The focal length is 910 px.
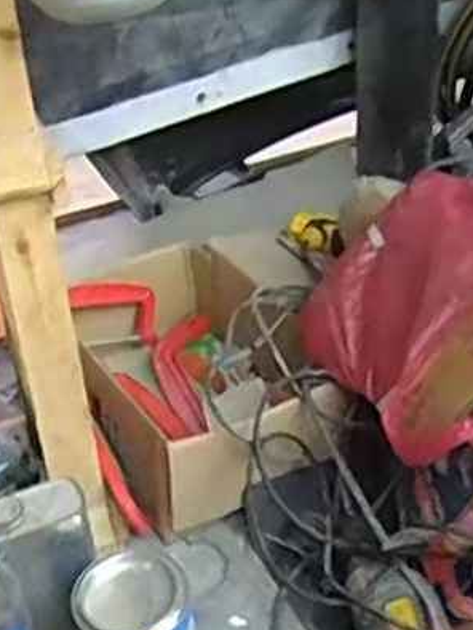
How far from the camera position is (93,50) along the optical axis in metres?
1.07

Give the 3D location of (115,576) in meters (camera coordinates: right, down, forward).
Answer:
(-0.114, 0.243, 0.872)

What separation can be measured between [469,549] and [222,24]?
28.84 inches

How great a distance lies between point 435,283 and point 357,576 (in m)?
0.31

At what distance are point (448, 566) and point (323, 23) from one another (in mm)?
742

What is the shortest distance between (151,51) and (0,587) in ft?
2.18

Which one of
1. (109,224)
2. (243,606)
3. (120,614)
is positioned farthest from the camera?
(109,224)

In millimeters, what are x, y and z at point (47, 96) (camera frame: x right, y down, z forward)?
(-235, -271, 1101)

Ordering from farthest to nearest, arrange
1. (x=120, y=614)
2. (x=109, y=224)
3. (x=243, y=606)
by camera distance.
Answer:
(x=109, y=224) > (x=243, y=606) > (x=120, y=614)

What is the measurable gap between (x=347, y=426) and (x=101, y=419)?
307mm

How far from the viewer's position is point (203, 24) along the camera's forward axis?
1.21 m

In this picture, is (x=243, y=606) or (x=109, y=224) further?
(x=109, y=224)

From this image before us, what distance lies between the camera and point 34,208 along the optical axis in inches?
32.62

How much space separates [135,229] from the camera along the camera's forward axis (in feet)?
5.75

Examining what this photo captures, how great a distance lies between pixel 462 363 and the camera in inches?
35.77

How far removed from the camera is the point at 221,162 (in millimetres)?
1753

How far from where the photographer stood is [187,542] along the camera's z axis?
105.6 cm

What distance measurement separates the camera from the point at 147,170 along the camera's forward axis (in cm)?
161.8

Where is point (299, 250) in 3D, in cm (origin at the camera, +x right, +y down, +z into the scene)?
(8.8, -9.3, 131.1)

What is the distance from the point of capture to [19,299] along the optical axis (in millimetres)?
877

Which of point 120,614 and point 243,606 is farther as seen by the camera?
point 243,606

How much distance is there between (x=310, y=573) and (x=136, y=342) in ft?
1.44
